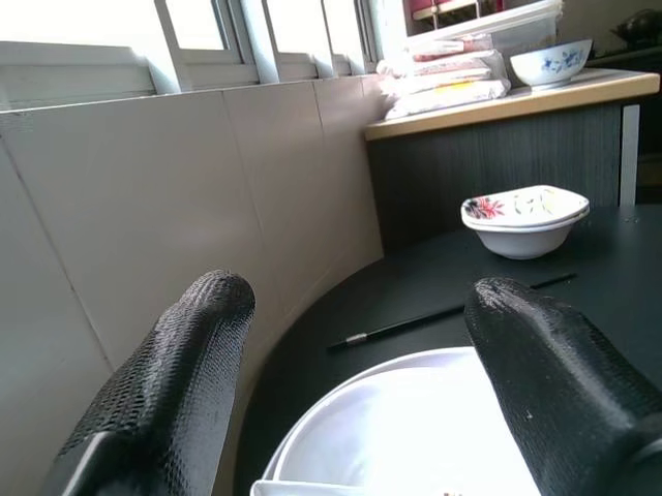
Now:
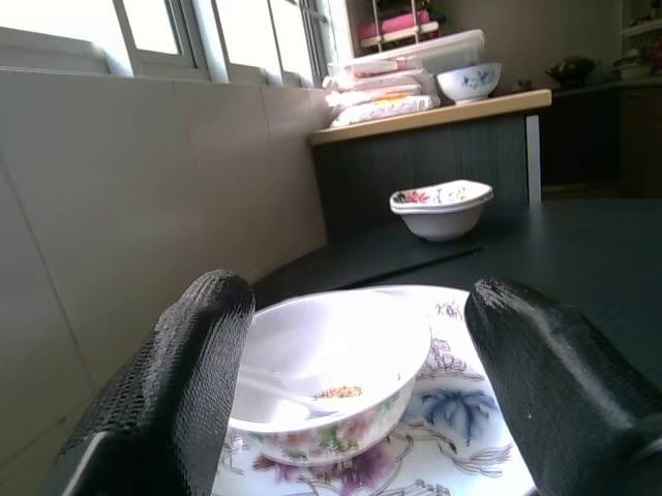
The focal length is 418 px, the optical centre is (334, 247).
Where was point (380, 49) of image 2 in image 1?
[435, 21]
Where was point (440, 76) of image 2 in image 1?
[514, 58]
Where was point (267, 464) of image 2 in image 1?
out of view
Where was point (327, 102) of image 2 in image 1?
[381, 90]
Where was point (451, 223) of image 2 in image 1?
[537, 242]
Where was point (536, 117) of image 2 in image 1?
[636, 107]
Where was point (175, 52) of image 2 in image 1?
[220, 47]
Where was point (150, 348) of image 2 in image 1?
on the gripper
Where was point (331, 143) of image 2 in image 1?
[388, 137]
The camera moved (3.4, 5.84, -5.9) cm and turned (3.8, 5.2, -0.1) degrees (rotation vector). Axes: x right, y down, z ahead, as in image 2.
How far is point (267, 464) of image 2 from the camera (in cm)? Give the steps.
Match in image 1: out of view, so can't triangulate
Depth by eye ~ 21.2 cm
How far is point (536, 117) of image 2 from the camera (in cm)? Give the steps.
Match in image 1: (636, 107)
Lens distortion: small
Without the rotation = (636, 107) rotated by (-3.8, -5.2, 0.1) degrees = (577, 145)
Shift in x = 577 - 536 = 41 px
Pixels from centre = 577 - 334 = 243 px
Depth = (focal length * move right - pixels from centre * move ahead) / shift = (418 * 3.4 - 243 * (-5.9)) / 41 = (1421.2 - (-1433.7)) / 41 = 2854.9 / 41 = 69.6 cm
